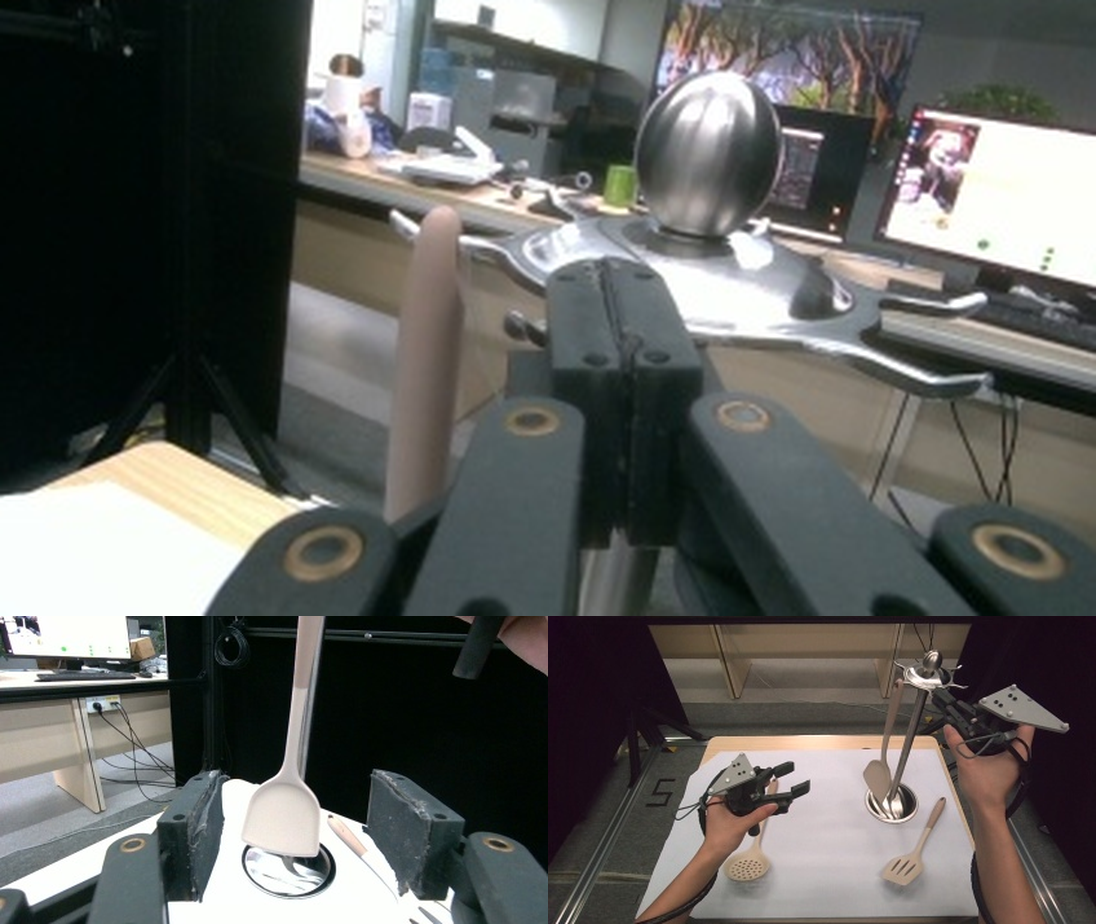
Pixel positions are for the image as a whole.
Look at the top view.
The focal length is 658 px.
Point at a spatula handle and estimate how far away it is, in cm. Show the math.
Location: (427, 360)
Edges: (398, 361), (458, 367)
Size in the image = sqrt((458 - 398)**2 + (367 - 361)**2) = 60 px
True size ~ 1.5 cm
Depth = focal length * true size / size in the image = 658 * 1.5 / 60 = 16.4 cm
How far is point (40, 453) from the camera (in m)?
1.37
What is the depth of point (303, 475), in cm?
169.4
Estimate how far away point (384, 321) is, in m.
2.74
